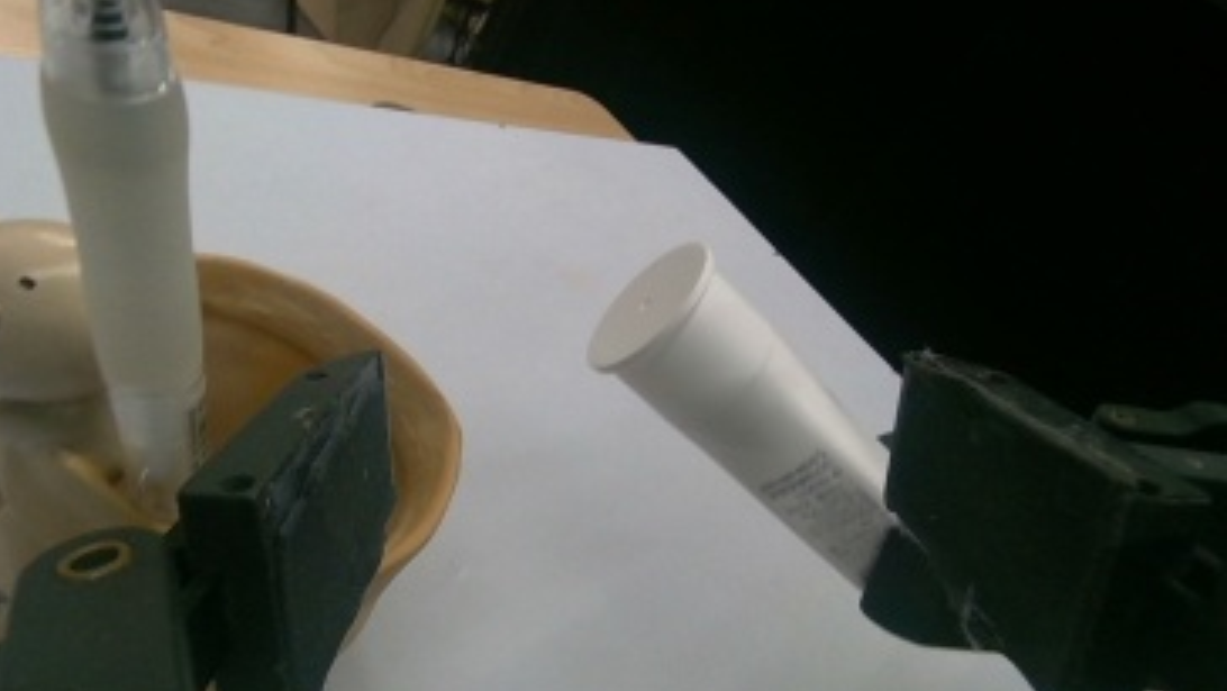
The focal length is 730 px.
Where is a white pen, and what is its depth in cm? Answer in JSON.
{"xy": [112, 92], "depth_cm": 6.3}
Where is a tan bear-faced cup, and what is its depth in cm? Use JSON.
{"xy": [1, 305], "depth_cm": 9.3}
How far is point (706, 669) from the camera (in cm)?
24.5
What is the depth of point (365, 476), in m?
0.087
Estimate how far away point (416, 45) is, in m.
1.710
